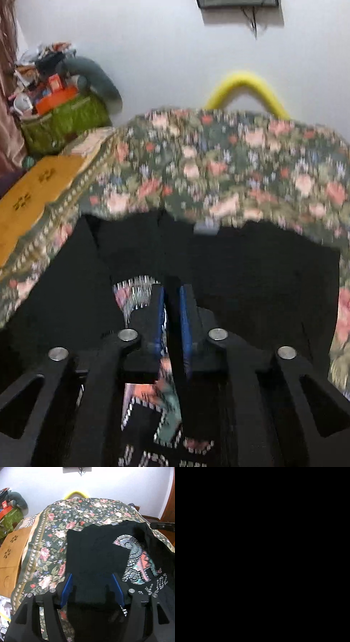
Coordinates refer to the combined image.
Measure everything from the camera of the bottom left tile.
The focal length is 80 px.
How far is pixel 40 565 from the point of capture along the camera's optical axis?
302mm

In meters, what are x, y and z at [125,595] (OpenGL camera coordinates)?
(0.037, -0.040, -0.068)

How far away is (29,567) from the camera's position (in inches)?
10.50

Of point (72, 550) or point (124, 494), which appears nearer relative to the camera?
point (72, 550)

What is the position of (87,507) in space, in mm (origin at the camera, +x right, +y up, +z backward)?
(-4, 331, -515)

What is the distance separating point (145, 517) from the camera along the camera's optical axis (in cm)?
149.8

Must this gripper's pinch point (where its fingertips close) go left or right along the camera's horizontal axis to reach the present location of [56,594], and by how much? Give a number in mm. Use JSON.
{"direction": "left", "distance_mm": 39}

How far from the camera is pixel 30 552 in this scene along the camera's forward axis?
11.77 inches

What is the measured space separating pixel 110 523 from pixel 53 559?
29.7cm

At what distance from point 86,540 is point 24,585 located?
0.266 m

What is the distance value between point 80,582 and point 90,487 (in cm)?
135.8

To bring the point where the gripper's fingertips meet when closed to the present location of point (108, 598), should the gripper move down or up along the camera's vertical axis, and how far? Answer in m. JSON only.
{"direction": "down", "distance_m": 0.046}

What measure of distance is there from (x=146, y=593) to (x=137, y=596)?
12.3cm

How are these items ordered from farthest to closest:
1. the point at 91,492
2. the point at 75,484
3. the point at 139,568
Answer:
the point at 91,492 → the point at 75,484 → the point at 139,568

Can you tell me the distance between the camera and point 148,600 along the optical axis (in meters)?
0.054

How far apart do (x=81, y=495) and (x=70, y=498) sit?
169 millimetres

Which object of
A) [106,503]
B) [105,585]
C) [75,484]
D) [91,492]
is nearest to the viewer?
[105,585]

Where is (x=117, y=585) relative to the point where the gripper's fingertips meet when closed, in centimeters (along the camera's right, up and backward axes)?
(2.6, -0.1, 4.6)

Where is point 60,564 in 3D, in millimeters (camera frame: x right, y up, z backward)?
(-100, -36, -287)

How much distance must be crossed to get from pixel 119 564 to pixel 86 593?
0.097 meters

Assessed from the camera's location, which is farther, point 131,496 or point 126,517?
point 131,496

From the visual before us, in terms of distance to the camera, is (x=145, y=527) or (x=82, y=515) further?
(x=82, y=515)

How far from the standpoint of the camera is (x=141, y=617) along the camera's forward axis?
37 millimetres

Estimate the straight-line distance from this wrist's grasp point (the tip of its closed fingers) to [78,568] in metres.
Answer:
0.068

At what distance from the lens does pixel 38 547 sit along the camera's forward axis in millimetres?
324

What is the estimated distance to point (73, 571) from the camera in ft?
0.624

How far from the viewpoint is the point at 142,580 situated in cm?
16.0
